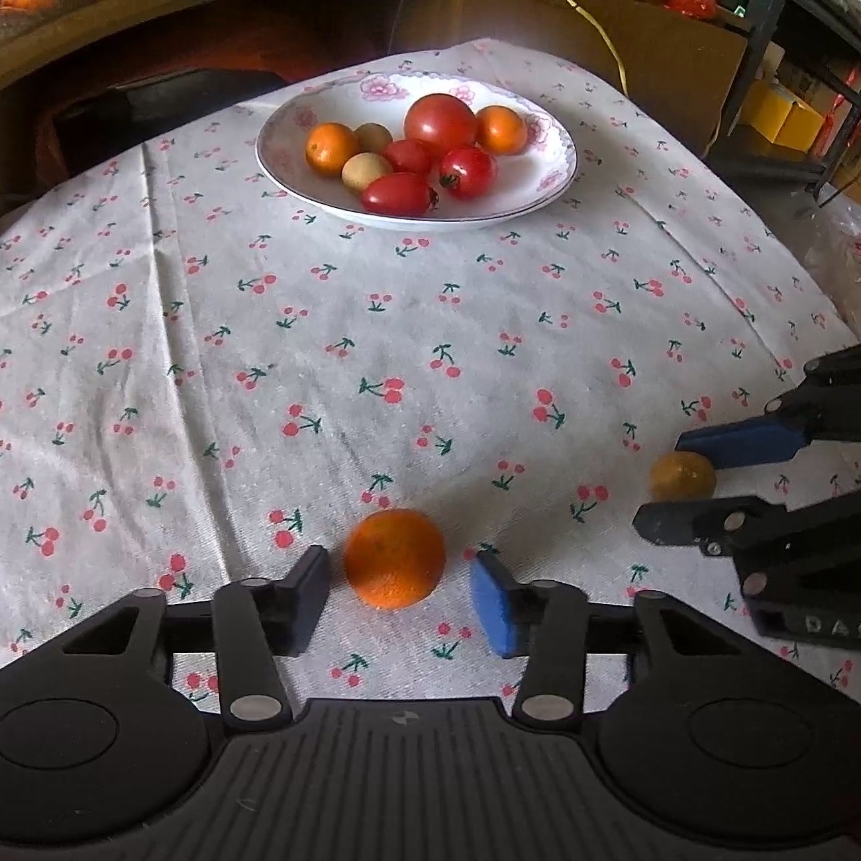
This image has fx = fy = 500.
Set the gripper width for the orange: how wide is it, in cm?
About 3.1 centimetres
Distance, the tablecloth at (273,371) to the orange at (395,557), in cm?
About 10.3 centimetres
